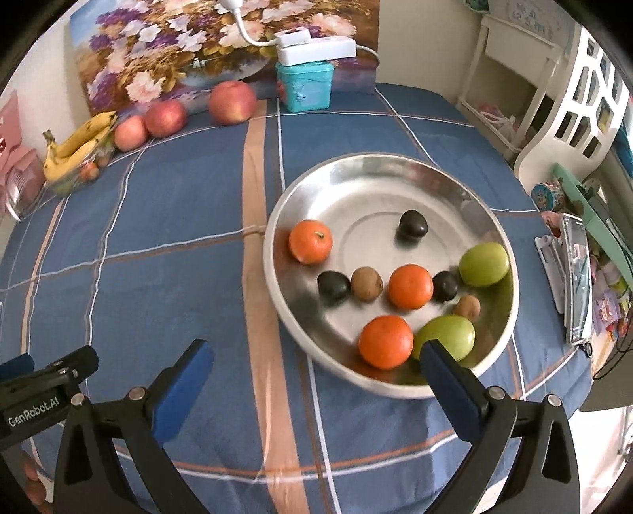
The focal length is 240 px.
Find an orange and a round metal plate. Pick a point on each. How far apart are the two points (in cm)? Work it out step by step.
Orange: pixel (385, 341), depth ≈ 14.9 cm
Round metal plate: pixel (361, 195), depth ≈ 24.2 cm
Gap in the image plane ≈ 12.5 cm
Depth gap = 24.2 − 14.9 = 9.3 cm
Distance = √(gap in the image plane² + depth gap²) = √(12.5² + 9.3²) = 15.6 cm
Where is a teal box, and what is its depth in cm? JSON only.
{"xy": [306, 82], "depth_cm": 28.2}
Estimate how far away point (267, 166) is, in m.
0.259
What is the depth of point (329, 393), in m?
0.163
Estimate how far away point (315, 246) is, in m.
0.188
